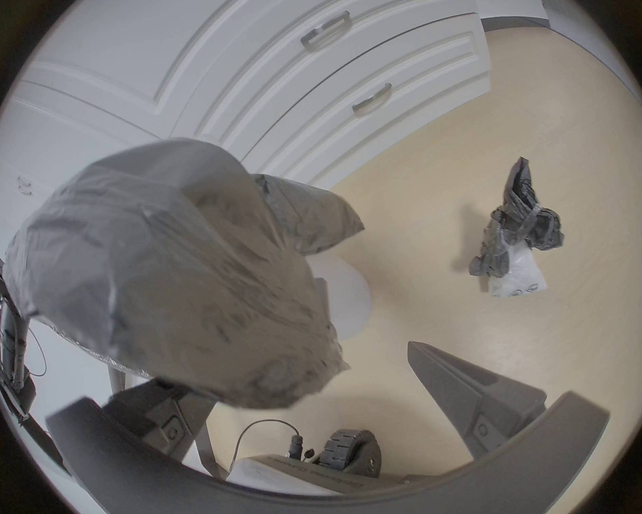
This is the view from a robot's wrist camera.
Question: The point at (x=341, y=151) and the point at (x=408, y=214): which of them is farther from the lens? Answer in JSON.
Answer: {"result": "point at (x=341, y=151)"}

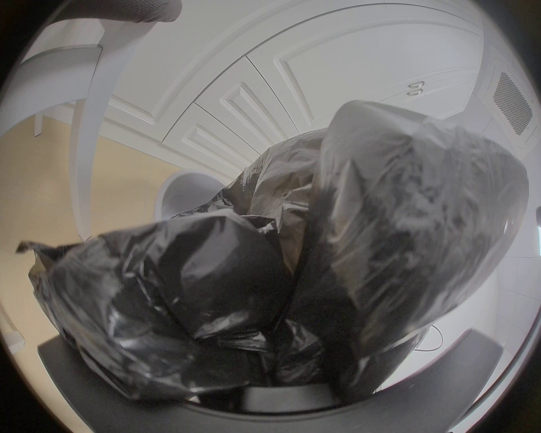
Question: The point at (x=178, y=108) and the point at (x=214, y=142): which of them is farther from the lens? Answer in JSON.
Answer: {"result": "point at (x=214, y=142)"}

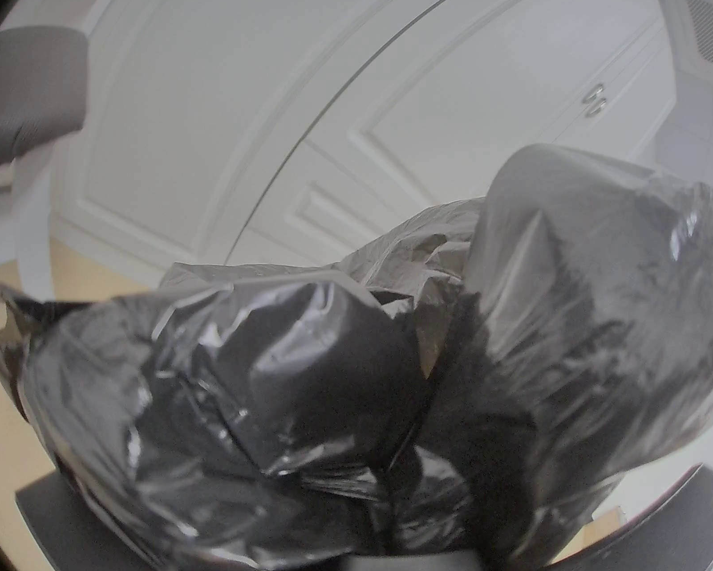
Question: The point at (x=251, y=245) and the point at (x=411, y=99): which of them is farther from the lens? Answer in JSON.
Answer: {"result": "point at (x=251, y=245)"}

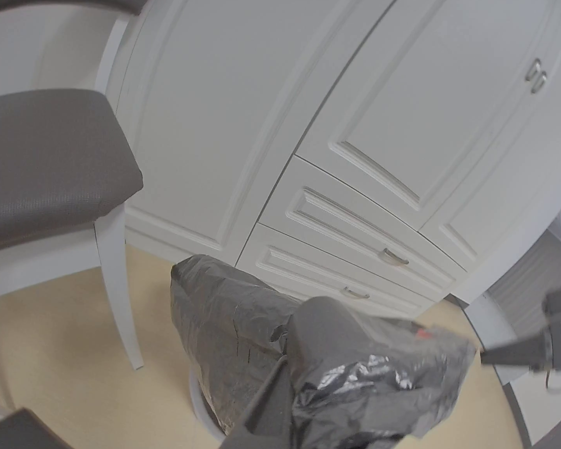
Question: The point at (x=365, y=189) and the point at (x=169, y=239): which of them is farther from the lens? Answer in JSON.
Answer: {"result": "point at (x=169, y=239)"}

